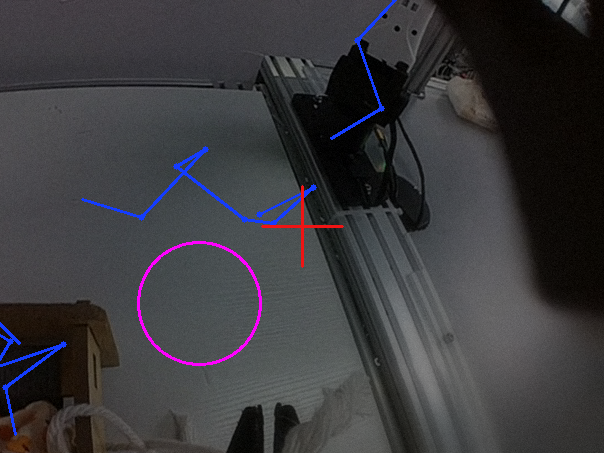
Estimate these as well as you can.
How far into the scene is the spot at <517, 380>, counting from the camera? approx. 15.1 in
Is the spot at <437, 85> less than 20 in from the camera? no
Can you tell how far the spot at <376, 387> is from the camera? approx. 13.3 in
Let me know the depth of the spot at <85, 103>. approx. 16.3 in
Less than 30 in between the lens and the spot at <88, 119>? yes
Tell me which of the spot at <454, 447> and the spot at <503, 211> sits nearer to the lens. the spot at <454, 447>
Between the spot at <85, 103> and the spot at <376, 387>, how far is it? approx. 18.6 in
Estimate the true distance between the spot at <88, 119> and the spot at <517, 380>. approx. 24.0 in
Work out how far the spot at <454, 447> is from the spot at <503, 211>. approx. 15.7 in
